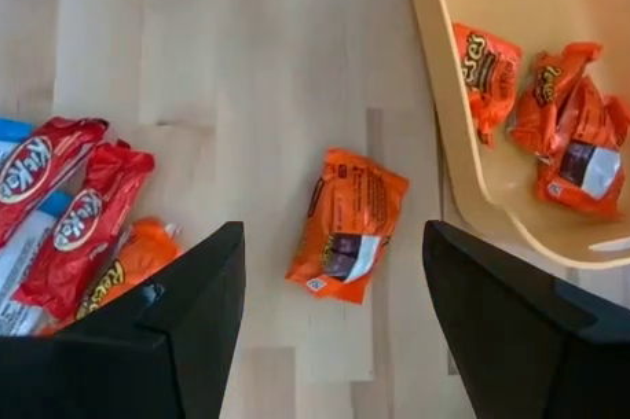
I need the lone orange packet at the yellow bin at column 582, row 7. Do I move it left or right in the picture?
=> right
Say the robot moves its gripper 36 centimetres forward in the direction it's pointing. Would the fingertips end up past where they'd be level with the yellow bin at column 582, row 7? Reply YES or NO.
=> YES
To narrow the gap to the yellow bin at column 582, row 7, which vertical direction should the gripper move in the picture?
=> up
